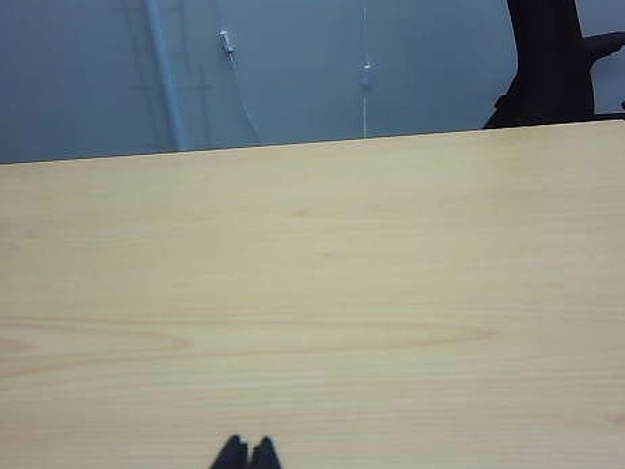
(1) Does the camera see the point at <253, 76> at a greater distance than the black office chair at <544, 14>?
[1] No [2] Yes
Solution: 2
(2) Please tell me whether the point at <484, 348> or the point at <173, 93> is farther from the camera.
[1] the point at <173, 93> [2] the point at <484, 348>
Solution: 1
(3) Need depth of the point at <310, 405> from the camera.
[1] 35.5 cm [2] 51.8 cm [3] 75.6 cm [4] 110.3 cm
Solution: 1
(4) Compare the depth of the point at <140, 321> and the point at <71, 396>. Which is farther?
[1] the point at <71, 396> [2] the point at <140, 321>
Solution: 2
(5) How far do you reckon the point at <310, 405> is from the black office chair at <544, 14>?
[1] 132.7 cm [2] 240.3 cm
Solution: 1
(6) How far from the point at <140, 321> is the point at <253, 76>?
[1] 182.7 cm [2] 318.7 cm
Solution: 1
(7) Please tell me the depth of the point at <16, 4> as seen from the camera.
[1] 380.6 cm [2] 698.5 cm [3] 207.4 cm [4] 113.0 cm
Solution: 3
